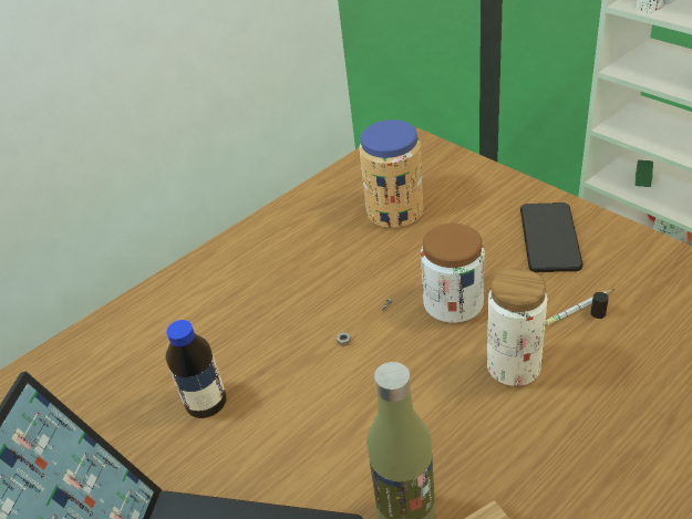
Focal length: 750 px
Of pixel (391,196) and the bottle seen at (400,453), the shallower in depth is the bottle seen at (400,453).
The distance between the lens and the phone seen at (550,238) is 42.5 inches.
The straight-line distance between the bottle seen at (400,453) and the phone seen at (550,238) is 20.4 inches.
